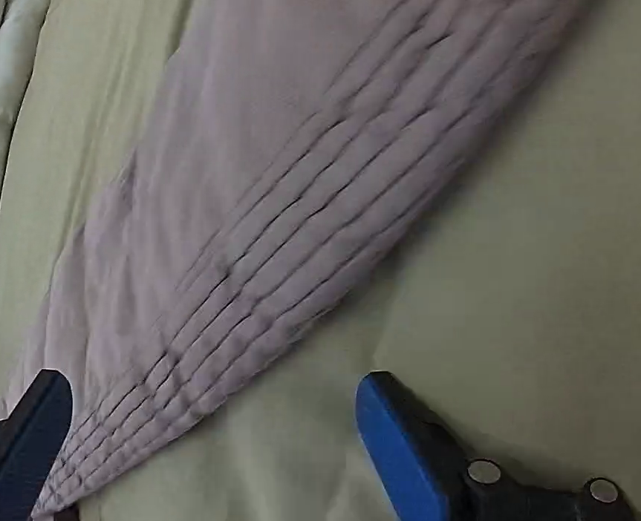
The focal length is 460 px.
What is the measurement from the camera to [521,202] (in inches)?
4.05

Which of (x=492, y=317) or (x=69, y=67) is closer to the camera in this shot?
(x=492, y=317)

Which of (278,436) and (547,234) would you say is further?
(278,436)

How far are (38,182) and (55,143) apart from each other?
0.075m

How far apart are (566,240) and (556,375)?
2.9cm

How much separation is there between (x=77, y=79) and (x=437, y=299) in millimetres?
501

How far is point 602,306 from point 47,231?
493mm

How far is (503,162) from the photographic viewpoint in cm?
10.7

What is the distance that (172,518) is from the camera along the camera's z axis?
0.618 feet

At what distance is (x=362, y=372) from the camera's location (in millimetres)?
130

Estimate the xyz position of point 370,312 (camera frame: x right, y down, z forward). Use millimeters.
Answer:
(15, 15, 131)

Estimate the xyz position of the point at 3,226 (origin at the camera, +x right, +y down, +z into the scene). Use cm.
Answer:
(-57.8, -6.4, 69.5)

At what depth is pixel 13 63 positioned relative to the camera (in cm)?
76.2

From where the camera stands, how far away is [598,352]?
8.3cm

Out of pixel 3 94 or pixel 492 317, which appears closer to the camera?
pixel 492 317

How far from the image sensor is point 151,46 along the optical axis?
11.66 inches

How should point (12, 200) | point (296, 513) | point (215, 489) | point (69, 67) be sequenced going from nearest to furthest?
1. point (296, 513)
2. point (215, 489)
3. point (69, 67)
4. point (12, 200)

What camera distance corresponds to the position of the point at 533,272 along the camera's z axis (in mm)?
98

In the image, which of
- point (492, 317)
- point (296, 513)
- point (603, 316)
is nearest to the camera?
point (603, 316)

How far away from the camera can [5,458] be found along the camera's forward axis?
6.4cm

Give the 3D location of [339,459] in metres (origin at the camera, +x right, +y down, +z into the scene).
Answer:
(0.008, 0.062, 0.134)

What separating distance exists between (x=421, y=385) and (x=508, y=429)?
2.7 centimetres

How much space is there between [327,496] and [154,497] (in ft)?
0.382
